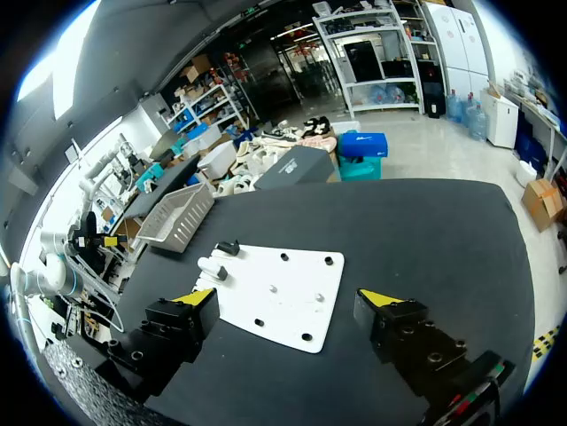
- how far behind the spot at column 217, row 267, depth-wise, is the spot at column 323, row 187? No need to be exact.
- 102 millimeters.
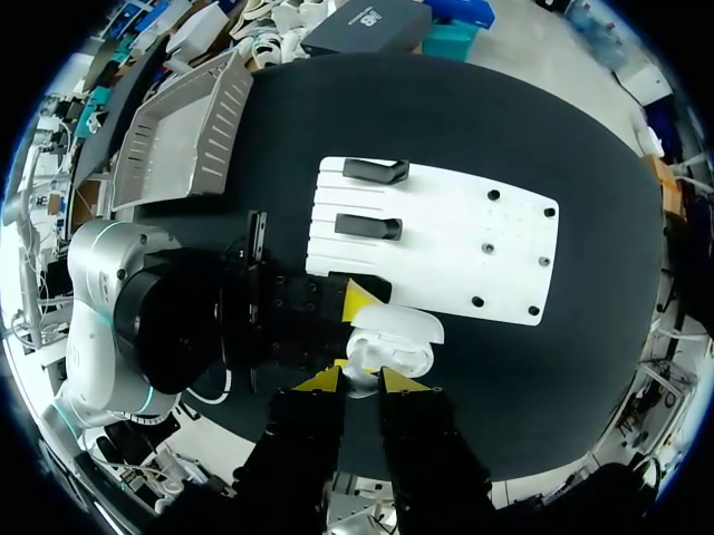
- how far behind the open case at column 391, row 340, depth-wise, is the spot at column 270, row 252? No need to be exact.
- 163 millimeters.
